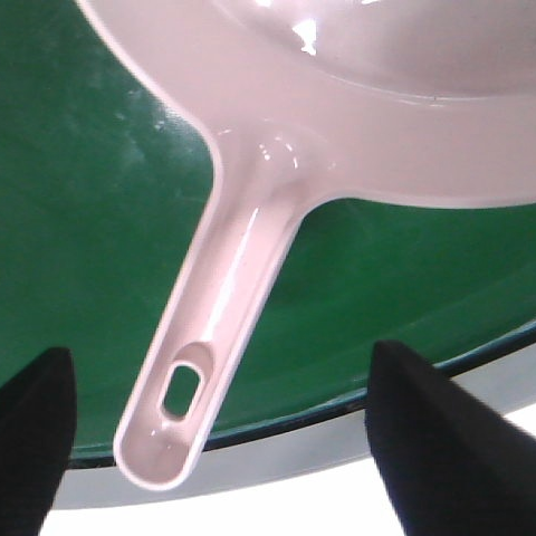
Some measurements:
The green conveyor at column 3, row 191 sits 20.9 centimeters from the gripper's fingertips.
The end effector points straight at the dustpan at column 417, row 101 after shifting 6.9 centimeters to the right and 4.7 centimeters up.
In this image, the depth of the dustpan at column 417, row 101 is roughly 19.2 centimeters.
